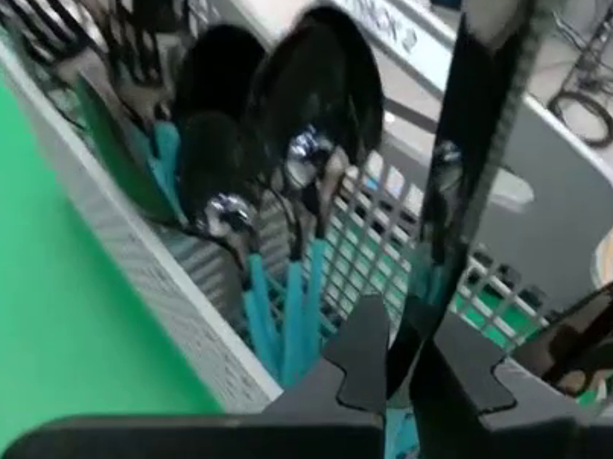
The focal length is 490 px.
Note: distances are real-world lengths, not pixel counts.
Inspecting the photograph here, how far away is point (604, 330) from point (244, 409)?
15.0cm

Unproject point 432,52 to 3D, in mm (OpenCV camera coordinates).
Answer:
(40, -56, 152)

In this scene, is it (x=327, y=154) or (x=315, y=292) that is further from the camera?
(x=315, y=292)

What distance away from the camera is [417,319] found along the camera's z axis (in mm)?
85

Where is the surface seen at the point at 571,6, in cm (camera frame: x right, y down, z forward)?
(129.4, -109.1, 228.7)

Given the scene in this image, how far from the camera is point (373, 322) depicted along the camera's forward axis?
0.283 feet

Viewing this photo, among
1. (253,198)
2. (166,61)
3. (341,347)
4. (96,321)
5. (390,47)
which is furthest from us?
(96,321)

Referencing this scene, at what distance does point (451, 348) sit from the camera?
7.5 cm

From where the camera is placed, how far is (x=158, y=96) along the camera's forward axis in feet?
0.758

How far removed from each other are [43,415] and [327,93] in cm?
22.5

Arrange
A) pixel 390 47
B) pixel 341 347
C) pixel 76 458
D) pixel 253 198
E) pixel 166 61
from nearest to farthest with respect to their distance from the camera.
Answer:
pixel 76 458 → pixel 341 347 → pixel 390 47 → pixel 253 198 → pixel 166 61

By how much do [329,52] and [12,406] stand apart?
0.799ft

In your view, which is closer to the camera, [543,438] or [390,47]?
[543,438]

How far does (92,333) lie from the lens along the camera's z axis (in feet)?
0.967

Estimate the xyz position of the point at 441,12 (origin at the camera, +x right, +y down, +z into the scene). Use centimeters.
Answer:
(61.3, -98.0, 217.1)

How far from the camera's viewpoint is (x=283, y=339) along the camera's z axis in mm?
214

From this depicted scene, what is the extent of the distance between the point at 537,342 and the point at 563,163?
0.055m

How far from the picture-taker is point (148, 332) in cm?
29.9

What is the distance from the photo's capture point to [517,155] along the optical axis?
145 mm

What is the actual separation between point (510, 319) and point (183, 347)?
0.172m

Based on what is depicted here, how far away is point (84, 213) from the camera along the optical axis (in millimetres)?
317

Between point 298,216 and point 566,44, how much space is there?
2.457m
